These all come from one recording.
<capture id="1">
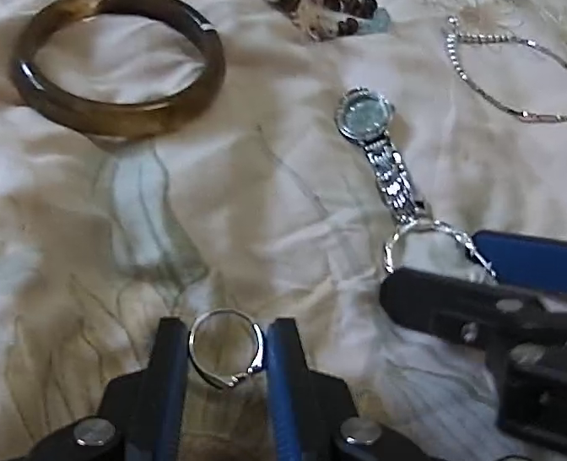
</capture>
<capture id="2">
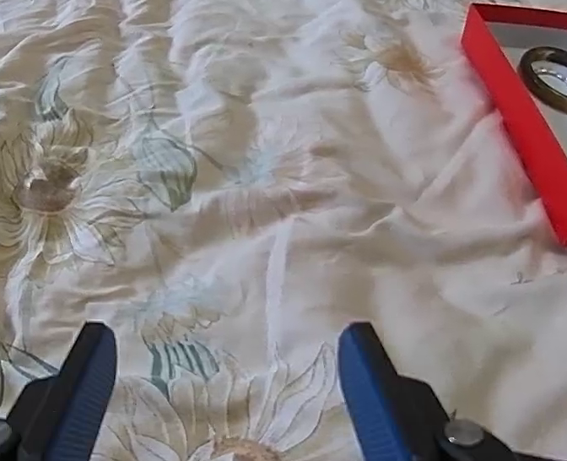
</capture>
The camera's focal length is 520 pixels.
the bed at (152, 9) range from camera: 416 mm
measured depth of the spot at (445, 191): 295 mm
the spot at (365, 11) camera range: 399 mm
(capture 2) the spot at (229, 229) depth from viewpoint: 273 mm
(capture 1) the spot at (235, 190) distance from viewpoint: 157 mm
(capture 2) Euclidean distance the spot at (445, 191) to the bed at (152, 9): 295 mm
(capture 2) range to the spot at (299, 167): 297 mm
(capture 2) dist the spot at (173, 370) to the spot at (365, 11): 324 mm
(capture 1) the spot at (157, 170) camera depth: 148 mm
